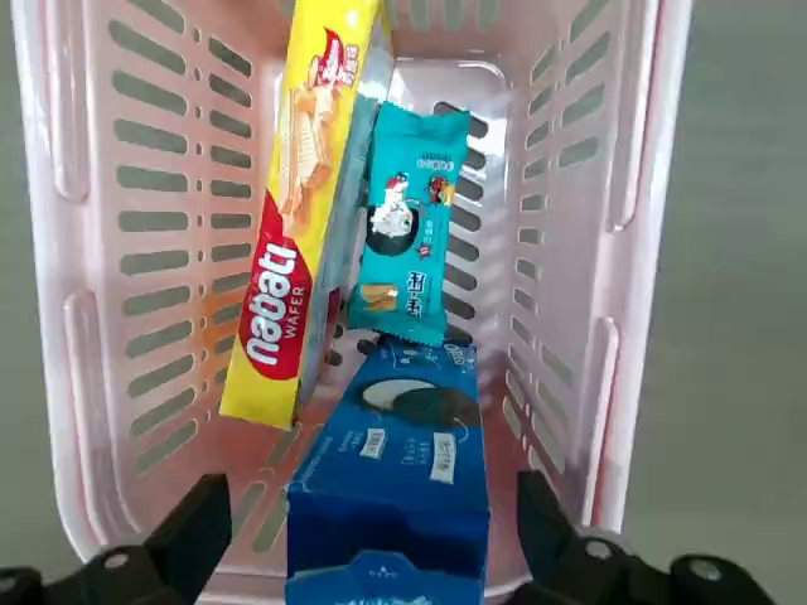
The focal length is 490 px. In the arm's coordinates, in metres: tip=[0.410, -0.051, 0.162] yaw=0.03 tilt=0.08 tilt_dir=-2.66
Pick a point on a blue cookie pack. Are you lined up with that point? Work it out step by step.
Blue cookie pack: pixel (391, 485)
Going straight down, the gripper lands at: (378, 475)
Offset right in the picture ≈ 0.005 m
Offset up in the picture ≈ 0.003 m
Picture right, in the arm's axes = (cos(yaw), sin(yaw)) = (cos(0.03), sin(0.03)) = (1.000, 0.030)
Picture up, in the arm's axes = (-sin(yaw), cos(yaw)) = (-0.030, 1.000)
Move = offset right × picture right + offset up × picture up = 0.005 × (1.000, 0.030) + 0.003 × (-0.030, 1.000) = (0.005, 0.003) m
New position = tip + move = (0.410, -0.051) + (0.005, 0.003) = (0.415, -0.048) m
Distance to move = √(0.005² + 0.003²) = 0.006 m
Lined up (within 0.02 m)? 0.006 < 0.02, so yes
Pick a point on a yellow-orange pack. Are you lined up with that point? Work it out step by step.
Yellow-orange pack: pixel (296, 240)
Going straight down, the gripper lands at: (378, 475)
Offset right in the picture ≈ -0.041 m
Offset up in the picture ≈ 0.073 m
Picture right, in the arm's axes = (cos(yaw), sin(yaw)) = (cos(0.03), sin(0.03)) = (1.000, 0.030)
Picture up, in the arm's axes = (-sin(yaw), cos(yaw)) = (-0.030, 1.000)
Move = offset right × picture right + offset up × picture up = -0.041 × (1.000, 0.030) + 0.073 × (-0.030, 1.000) = (-0.043, 0.072) m
New position = tip + move = (0.410, -0.051) + (-0.043, 0.072) = (0.367, 0.021) m
Distance to move = √((-0.043)² + 0.072²) = 0.084 m
Lined up (within 0.02 m)? 0.084 ≥ 0.02, so no
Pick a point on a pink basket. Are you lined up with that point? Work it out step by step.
Pink basket: pixel (57, 252)
Going straight down, the gripper lands at: (378, 475)
Offset right in the picture ≈ -0.107 m
Offset up in the picture ≈ 0.071 m
Picture right, in the arm's axes = (cos(yaw), sin(yaw)) = (cos(0.03), sin(0.03)) = (1.000, 0.030)
Picture up, in the arm's axes = (-sin(yaw), cos(yaw)) = (-0.030, 1.000)
Move = offset right × picture right + offset up × picture up = -0.107 × (1.000, 0.030) + 0.071 × (-0.030, 1.000) = (-0.109, 0.068) m
New position = tip + move = (0.410, -0.051) + (-0.109, 0.068) = (0.301, 0.017) m
Distance to move = √((-0.109)² + 0.068²) = 0.128 m
Lined up (within 0.02 m)? 0.128 ≥ 0.02, so no
